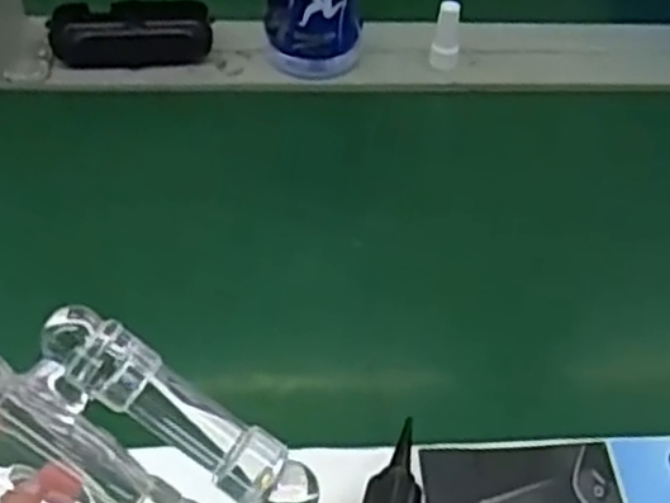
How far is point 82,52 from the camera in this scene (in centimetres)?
66.9

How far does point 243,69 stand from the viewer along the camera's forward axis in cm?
67.9

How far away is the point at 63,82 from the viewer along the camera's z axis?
0.665 m

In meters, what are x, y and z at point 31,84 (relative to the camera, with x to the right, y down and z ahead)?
(-0.211, -0.116, 0.663)

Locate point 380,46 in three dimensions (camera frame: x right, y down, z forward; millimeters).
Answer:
(33, -148, 682)

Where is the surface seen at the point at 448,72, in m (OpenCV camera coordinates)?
(0.083, -0.130, 0.684)

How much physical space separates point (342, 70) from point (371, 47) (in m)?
0.027

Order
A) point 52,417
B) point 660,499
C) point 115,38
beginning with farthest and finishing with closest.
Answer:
point 115,38, point 660,499, point 52,417

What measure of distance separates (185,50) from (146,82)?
3.7 centimetres

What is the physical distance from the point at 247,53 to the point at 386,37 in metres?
0.102

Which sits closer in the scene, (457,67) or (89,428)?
(89,428)

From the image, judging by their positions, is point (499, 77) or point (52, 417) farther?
point (499, 77)

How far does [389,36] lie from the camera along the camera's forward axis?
68.1 cm

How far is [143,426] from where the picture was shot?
293 millimetres

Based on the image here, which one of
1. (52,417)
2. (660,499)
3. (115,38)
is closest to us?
(52,417)

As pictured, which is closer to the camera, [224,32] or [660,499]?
[660,499]

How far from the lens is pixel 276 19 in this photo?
0.654 meters

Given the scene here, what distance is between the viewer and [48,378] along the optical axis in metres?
0.274

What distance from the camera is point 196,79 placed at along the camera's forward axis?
676 millimetres

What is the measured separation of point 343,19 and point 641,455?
1.155ft

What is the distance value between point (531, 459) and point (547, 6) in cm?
64.3

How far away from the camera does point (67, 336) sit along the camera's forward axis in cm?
27.8

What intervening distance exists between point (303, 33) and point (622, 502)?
0.373 m
